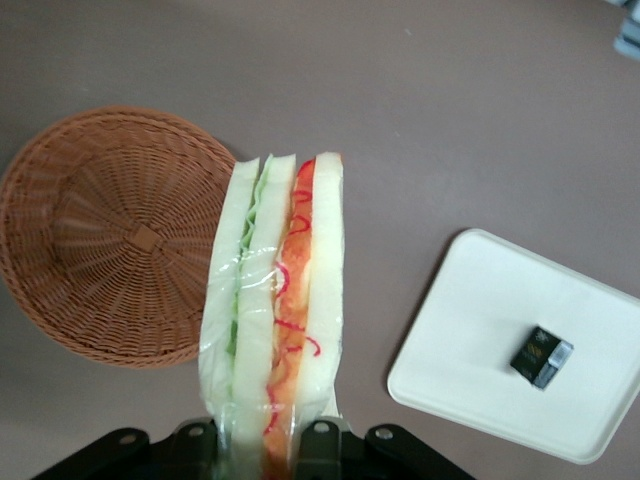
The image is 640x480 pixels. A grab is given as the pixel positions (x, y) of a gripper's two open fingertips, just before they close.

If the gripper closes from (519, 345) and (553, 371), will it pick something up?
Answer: Yes

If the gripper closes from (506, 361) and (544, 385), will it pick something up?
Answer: Yes

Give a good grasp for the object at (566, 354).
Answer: [[514, 376], [562, 334]]

